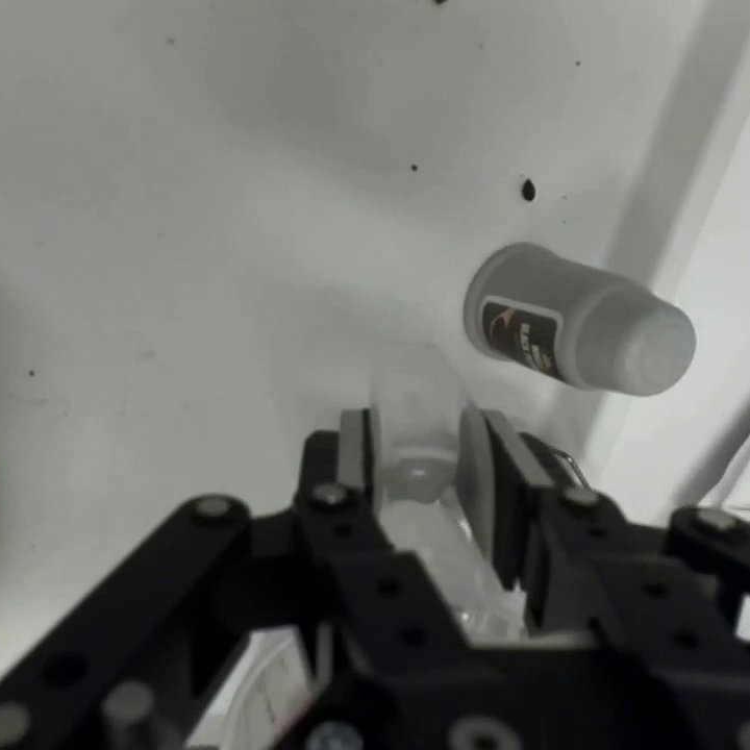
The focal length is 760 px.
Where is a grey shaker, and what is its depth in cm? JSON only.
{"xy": [577, 319], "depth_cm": 22.9}
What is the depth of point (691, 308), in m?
0.318
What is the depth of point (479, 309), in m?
0.274
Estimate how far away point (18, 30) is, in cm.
20.9
